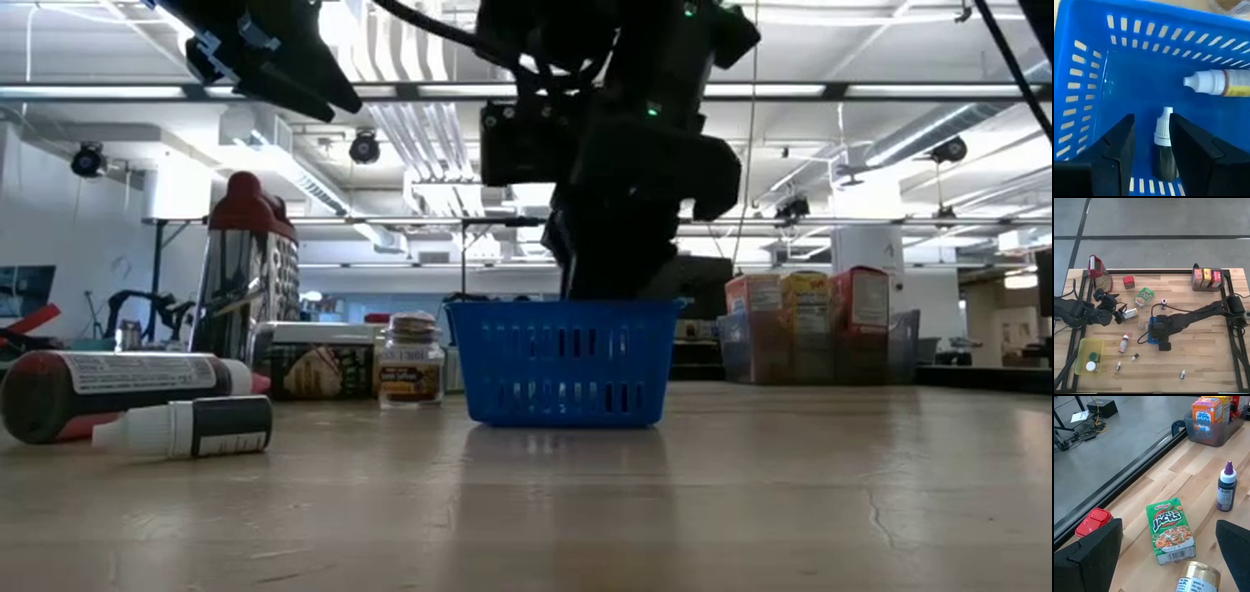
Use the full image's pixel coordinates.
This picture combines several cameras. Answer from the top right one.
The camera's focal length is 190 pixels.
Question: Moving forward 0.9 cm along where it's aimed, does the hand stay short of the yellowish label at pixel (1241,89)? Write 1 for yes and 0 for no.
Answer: 1

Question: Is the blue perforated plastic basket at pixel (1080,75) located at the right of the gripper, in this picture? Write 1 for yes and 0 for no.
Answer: 0

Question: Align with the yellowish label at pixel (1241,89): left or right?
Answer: Pretty sure it's right.

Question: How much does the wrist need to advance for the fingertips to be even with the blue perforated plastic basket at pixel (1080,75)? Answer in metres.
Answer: Roughly 0.005 m ahead of the tips.

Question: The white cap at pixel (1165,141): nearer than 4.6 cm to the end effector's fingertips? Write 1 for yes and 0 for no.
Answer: 1

